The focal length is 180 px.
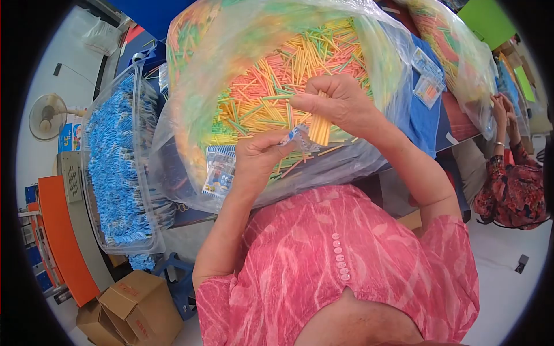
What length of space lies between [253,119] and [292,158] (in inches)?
4.57

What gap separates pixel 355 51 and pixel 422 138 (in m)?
0.280

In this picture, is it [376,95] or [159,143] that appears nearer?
[159,143]

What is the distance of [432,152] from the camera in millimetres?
366

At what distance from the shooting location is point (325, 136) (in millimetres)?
211

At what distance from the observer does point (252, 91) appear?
34.0 centimetres

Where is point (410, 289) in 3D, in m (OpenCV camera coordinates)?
(0.138, 0.130, 0.132)

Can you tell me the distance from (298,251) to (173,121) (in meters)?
0.269

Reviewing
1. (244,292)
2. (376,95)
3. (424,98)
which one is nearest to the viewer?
(244,292)

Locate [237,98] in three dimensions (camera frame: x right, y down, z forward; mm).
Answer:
(-105, -158, 331)

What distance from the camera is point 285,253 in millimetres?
230

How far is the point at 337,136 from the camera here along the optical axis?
14.53 inches

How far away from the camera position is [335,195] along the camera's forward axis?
33.2 cm

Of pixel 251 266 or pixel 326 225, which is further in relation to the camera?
pixel 326 225

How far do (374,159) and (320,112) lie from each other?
21.6 cm

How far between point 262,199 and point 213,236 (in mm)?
122

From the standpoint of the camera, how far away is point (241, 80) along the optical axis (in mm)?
320

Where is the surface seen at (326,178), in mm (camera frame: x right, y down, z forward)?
(76, 7, 353)

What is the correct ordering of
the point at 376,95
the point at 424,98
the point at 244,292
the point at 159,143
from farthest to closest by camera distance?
the point at 424,98 → the point at 376,95 → the point at 159,143 → the point at 244,292

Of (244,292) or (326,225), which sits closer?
(244,292)

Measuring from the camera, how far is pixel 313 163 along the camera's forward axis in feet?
1.231

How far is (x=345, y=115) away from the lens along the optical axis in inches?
7.33

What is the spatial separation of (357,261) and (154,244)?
0.353 meters
